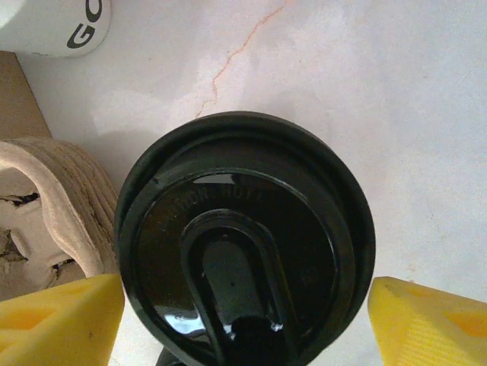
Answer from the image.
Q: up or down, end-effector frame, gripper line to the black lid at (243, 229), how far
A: 2.5 cm up.
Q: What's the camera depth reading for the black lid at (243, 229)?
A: Approximately 8.0 cm.
